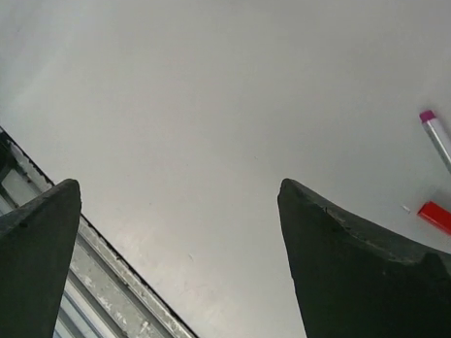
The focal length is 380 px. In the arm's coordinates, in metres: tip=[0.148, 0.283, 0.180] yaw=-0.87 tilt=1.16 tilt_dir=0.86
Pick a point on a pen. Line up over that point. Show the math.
Pen: pixel (431, 123)
Going straight down, the gripper lands at: (253, 208)
Offset right in the picture ≈ 0.134 m
Offset up in the picture ≈ 0.057 m
Picture right, in the arm's axes = (cos(yaw), sin(yaw)) = (cos(-0.87), sin(-0.87)) = (0.645, -0.764)
Picture up, in the arm's axes = (-sin(yaw), cos(yaw)) = (0.764, 0.645)
Move = offset right × picture right + offset up × picture up = 0.134 × (0.645, -0.764) + 0.057 × (0.764, 0.645) = (0.130, -0.066) m
Target = tip + move = (0.148, 0.283) + (0.130, -0.066) = (0.278, 0.217) m
Distance to move = √(0.130² + (-0.066)²) = 0.146 m
Lined up to begin with (within 0.02 m)? 0.146 ≥ 0.02, so no
